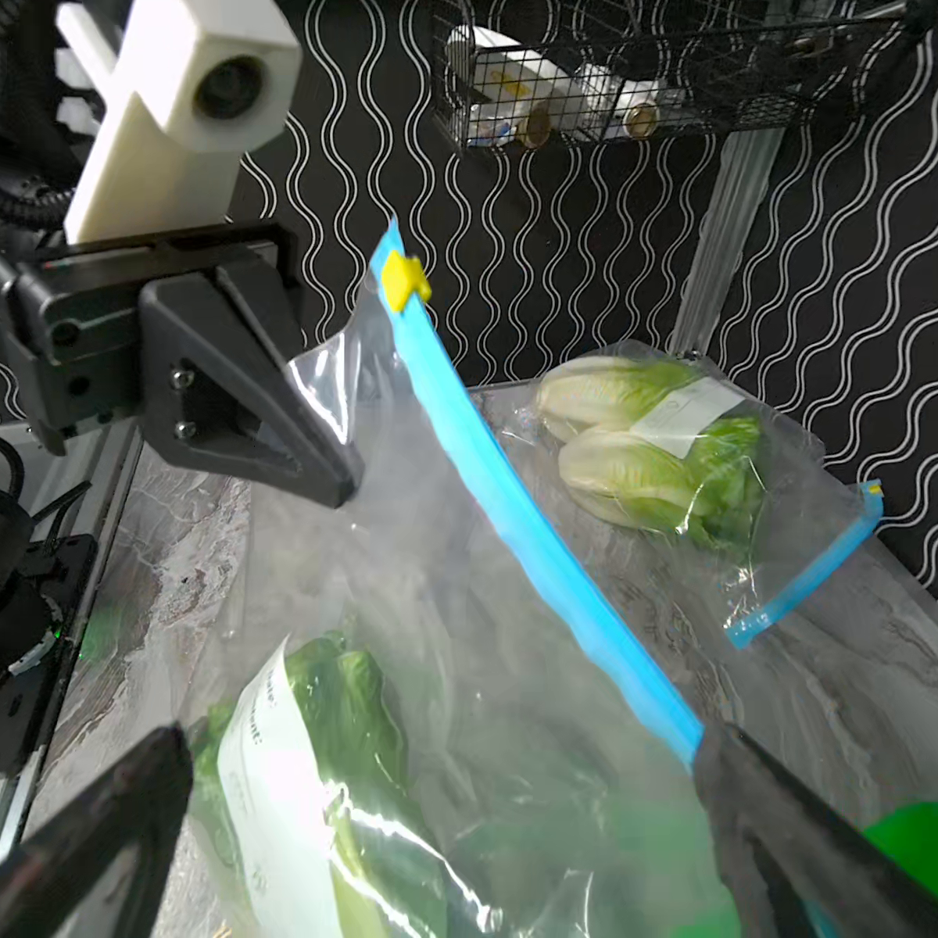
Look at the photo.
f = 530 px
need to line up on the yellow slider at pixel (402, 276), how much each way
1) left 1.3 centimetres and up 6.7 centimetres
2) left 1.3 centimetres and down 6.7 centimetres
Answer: 1
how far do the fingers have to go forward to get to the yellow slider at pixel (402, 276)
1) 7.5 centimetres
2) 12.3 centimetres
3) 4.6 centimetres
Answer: 1
